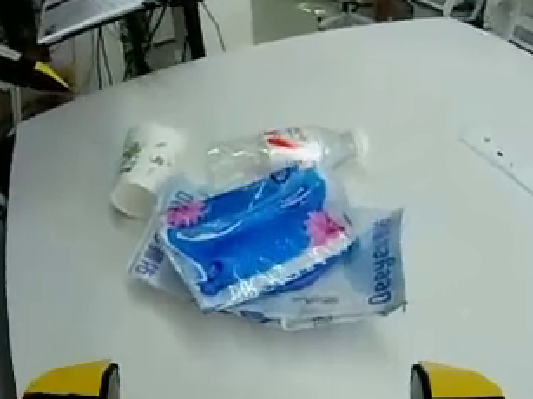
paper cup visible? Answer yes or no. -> yes
